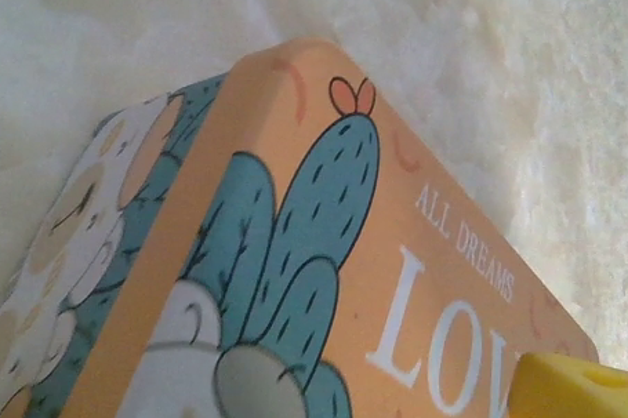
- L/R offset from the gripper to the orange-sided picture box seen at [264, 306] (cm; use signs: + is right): 0.4
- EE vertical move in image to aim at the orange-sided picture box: up
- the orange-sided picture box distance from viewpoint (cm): 8.5
